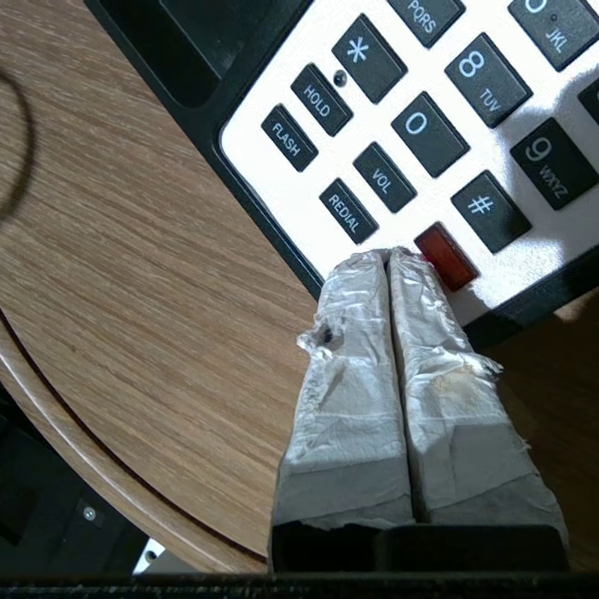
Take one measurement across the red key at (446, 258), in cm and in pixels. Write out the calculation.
Real size ~ 1.6 cm
Edges: (426, 230), (465, 285)
Apparent size = sqrt((465 - 426)**2 + (285 - 230)**2) = 67 px
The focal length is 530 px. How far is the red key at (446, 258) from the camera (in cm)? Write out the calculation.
Distance from the camera = focal length * real size / apparent size = 530 * 1.6 / 67 = 12.7 cm
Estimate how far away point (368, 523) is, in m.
0.071
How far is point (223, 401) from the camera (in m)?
0.203
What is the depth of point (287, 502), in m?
0.073
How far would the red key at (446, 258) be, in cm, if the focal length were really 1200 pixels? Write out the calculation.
Distance from the camera = focal length * real size / apparent size = 1200 * 1.6 / 67 = 28.7 cm
